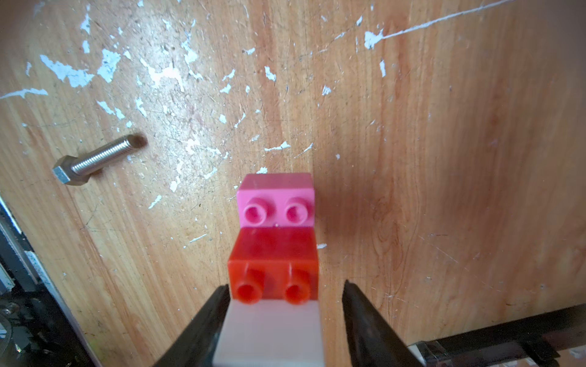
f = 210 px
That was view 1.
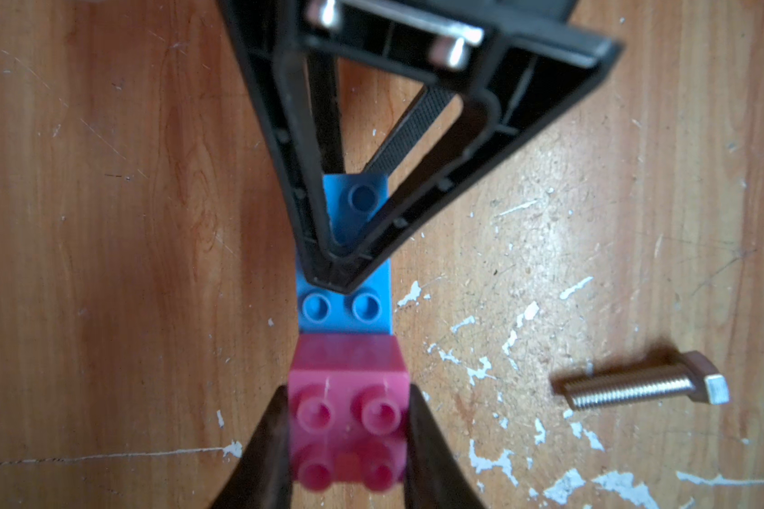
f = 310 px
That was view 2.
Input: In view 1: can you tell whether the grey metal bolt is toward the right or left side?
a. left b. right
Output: a
